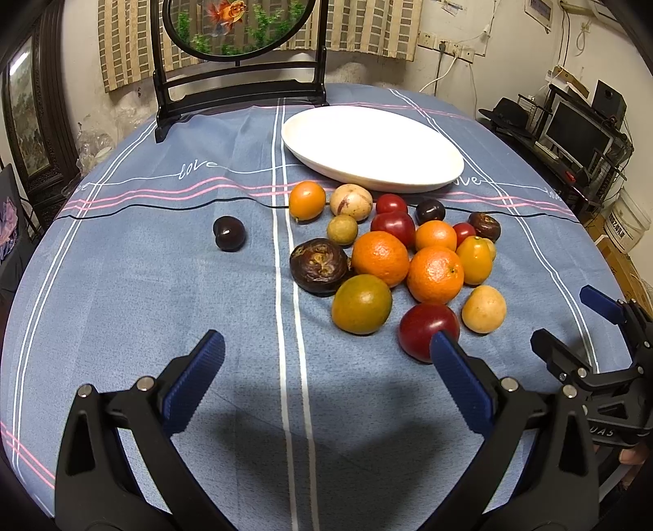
> Find the distance between point x=145, y=163 and the camera. In cm, please.
30.7 centimetres
> Out of point x=278, y=87 and point x=242, y=186, which is closer in?
point x=242, y=186
> For the log: distance between point x=300, y=271 and point x=245, y=230? In cm, please.
7.7 centimetres
